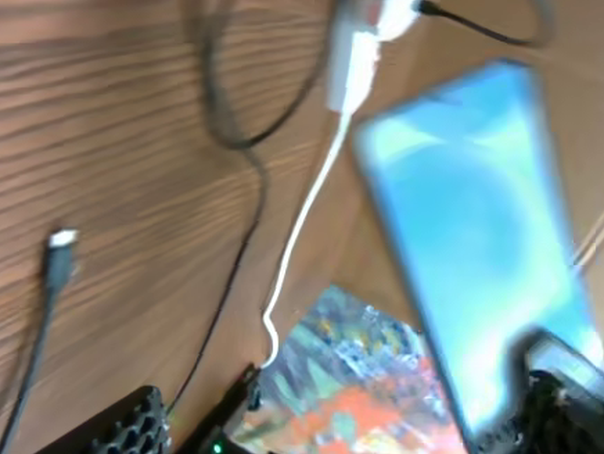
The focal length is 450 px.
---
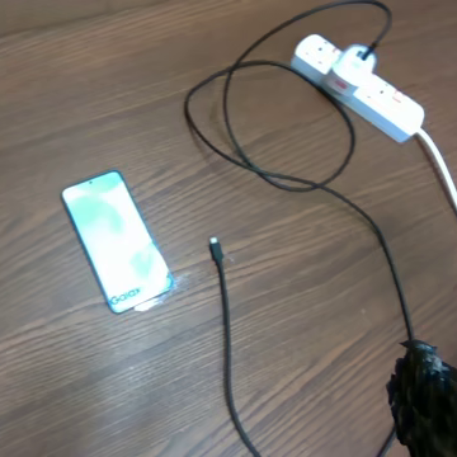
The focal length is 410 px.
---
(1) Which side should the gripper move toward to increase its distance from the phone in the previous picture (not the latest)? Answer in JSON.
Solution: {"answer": "left"}
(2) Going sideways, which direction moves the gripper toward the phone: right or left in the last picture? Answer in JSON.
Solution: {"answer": "left"}
